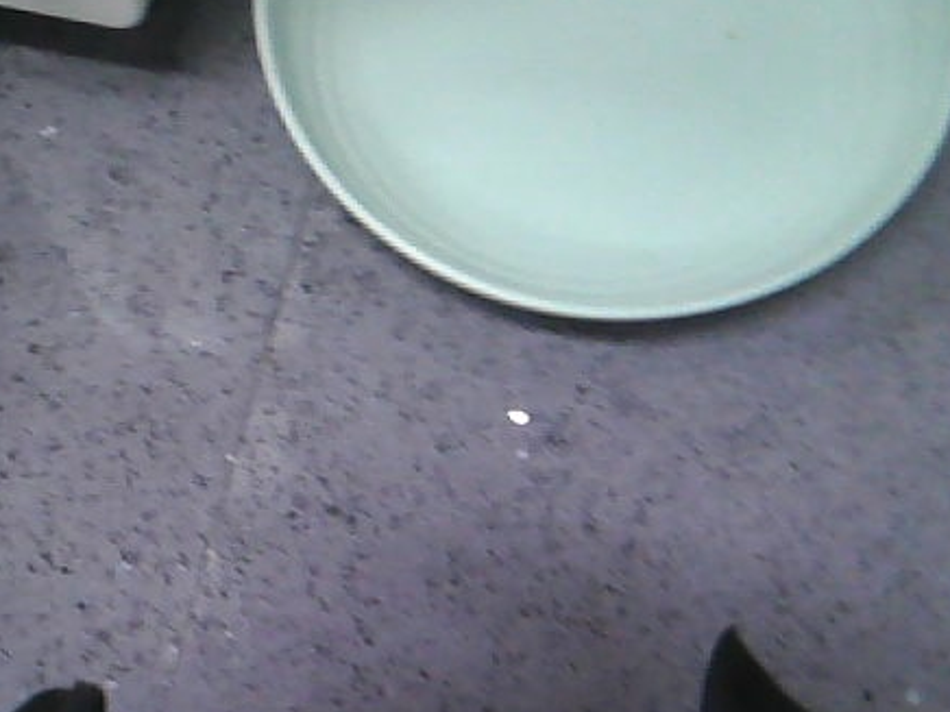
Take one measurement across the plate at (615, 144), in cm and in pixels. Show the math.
Real size ≈ 17.1 cm
Edges: (297, 144), (940, 144)
Size in the image = 940 - 297 = 643 px
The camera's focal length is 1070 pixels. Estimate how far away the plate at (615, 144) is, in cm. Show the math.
Distance = focal length · real size / size in the image = 1070 · 17.1 / 643 = 28.5 cm
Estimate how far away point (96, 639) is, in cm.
27.4
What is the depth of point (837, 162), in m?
0.304
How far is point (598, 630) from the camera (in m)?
0.279
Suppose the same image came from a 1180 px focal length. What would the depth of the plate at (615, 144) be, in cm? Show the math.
Distance = focal length · real size / size in the image = 1180 · 17.1 / 643 = 31.4 cm
